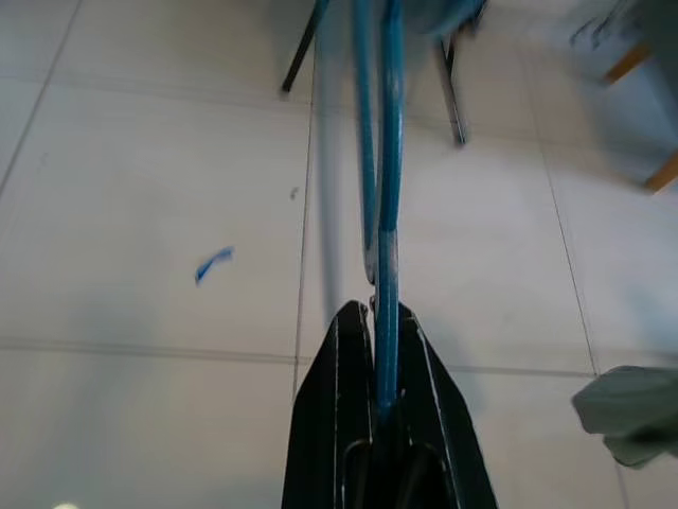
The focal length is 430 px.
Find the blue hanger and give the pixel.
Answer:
[385, 202]

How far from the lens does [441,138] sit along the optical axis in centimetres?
103.3

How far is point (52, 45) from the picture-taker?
3.260ft

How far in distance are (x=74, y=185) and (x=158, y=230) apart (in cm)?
19.7

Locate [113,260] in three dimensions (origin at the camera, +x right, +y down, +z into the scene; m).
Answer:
(-0.436, 0.017, 0.821)

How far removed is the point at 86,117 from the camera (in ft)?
3.030

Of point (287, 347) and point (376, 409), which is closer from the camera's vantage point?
point (376, 409)

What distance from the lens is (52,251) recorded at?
815 millimetres

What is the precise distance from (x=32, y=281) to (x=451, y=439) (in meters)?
0.942

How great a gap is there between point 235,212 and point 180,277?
16.8 cm

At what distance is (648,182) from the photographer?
1056mm

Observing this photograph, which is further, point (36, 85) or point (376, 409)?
point (36, 85)

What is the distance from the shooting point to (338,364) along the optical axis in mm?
79

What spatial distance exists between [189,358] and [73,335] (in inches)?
8.45

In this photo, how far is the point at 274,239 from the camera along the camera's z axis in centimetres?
87.2

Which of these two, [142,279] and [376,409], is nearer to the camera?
[376,409]

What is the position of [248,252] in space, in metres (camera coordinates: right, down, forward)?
(-0.185, 0.003, 0.854)

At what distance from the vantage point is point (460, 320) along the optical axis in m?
0.846
